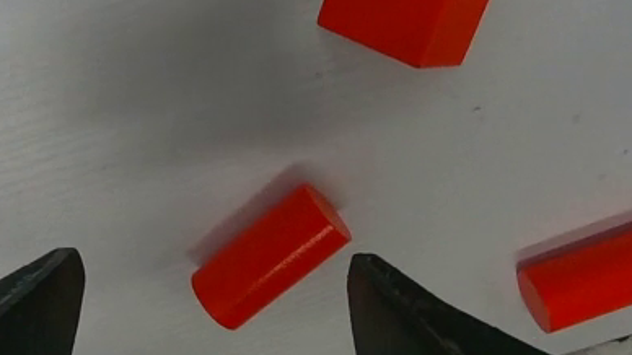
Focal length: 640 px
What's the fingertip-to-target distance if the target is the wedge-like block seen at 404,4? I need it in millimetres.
87 millimetres.
